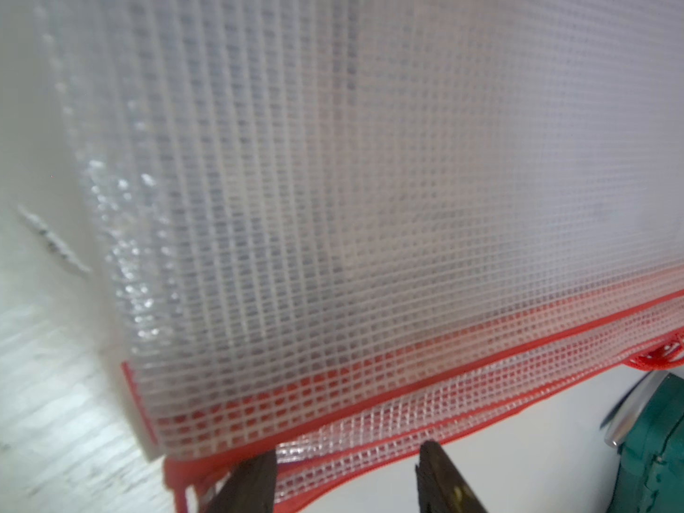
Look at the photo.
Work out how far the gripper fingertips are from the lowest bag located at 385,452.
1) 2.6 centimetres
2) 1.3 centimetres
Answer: 1
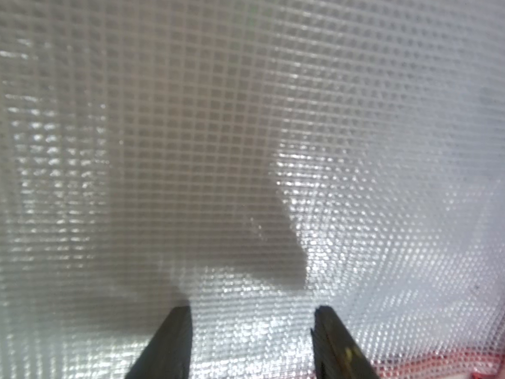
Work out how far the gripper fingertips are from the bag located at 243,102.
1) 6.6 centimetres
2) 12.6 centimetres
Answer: 1
